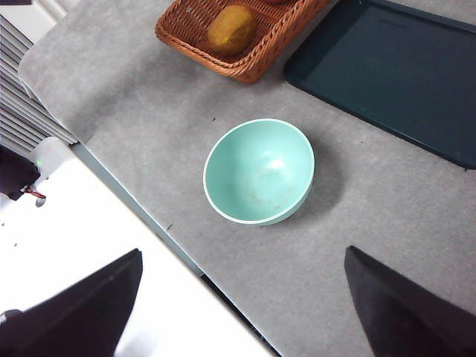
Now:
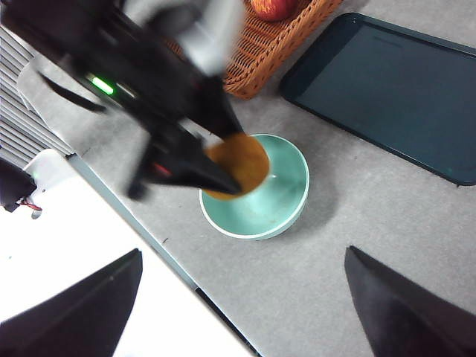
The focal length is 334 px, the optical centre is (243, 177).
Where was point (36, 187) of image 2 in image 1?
[39, 175]
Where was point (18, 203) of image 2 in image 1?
[22, 191]
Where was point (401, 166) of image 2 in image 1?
[408, 150]
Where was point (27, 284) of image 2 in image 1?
[33, 271]
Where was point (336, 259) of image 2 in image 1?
[341, 244]
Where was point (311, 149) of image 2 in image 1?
[316, 133]
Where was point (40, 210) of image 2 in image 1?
[44, 198]
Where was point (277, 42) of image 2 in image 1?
[280, 24]
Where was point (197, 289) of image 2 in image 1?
[202, 276]
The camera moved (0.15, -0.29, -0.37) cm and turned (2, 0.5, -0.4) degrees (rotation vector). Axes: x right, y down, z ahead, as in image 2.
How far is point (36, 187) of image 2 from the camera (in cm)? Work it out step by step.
In image 1: (39, 175)
Lens distortion: small
With the camera's turn undone = (39, 175) rotated by (-2, -0.5, 0.4) degrees = (35, 185)
Shift in y = 185 - 187 = -2 px, too small to triangulate
Depth by eye ~ 52.2 cm
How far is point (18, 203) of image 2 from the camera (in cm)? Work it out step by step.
In image 1: (22, 191)
Lens distortion: small
With the camera's turn undone = (22, 191) rotated by (-2, -0.5, 0.4) degrees = (17, 201)
Shift in y = 201 - 203 = -2 px, too small to triangulate
Depth by eye ~ 50.6 cm
